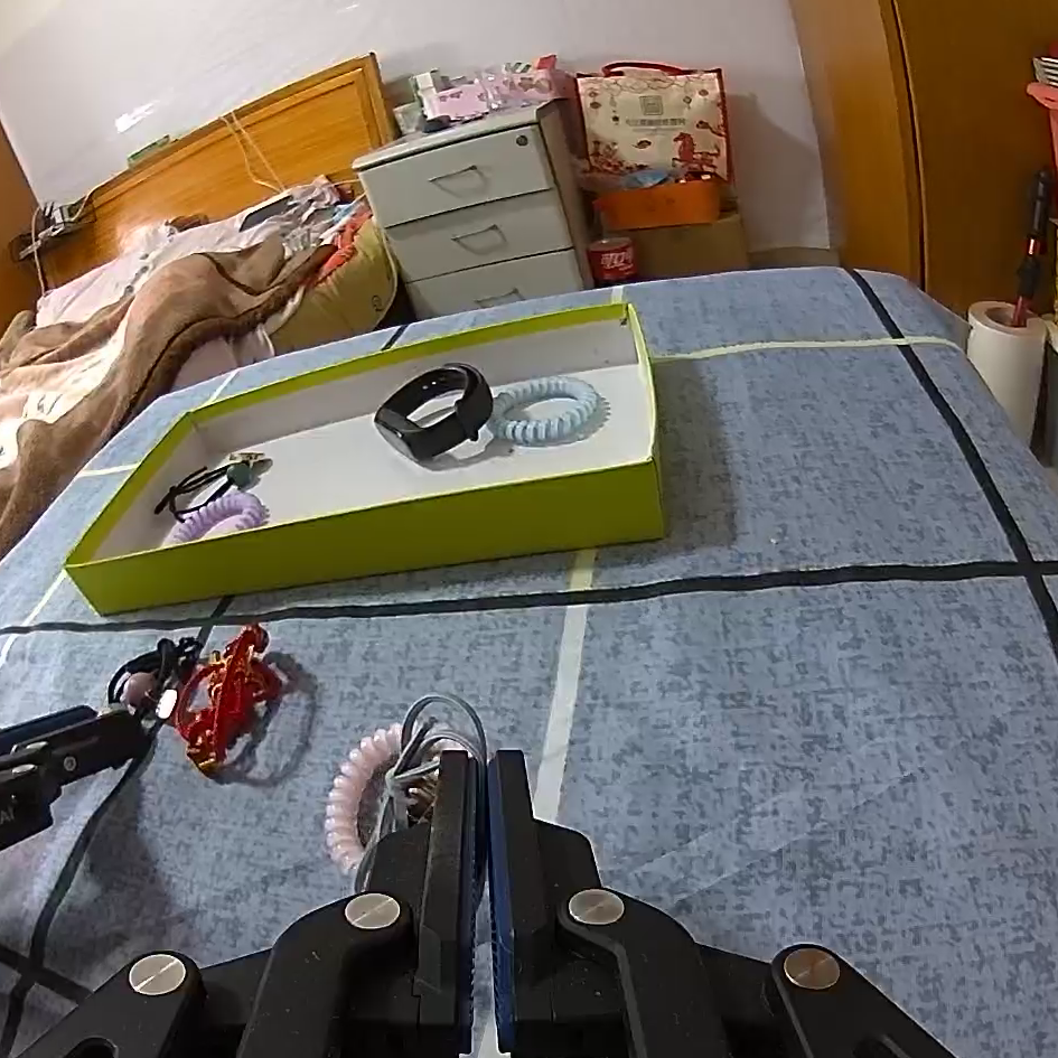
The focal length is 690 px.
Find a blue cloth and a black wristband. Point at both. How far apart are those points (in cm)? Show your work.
Blue cloth: at (860, 709), depth ≈ 16.4 cm
Black wristband: at (424, 441), depth ≈ 30.3 cm
Difference in the image plane ≈ 16.1 cm
Depth difference = 30.3 − 16.4 = 13.9 cm
Straight-line distance = √(difference in the image plane² + depth difference²) = √(16.1² + 13.9²) = 21.3 cm
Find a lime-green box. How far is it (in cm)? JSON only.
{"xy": [419, 522], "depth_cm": 24.5}
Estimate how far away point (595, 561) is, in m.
0.24
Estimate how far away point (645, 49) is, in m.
1.24
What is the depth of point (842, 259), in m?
1.38
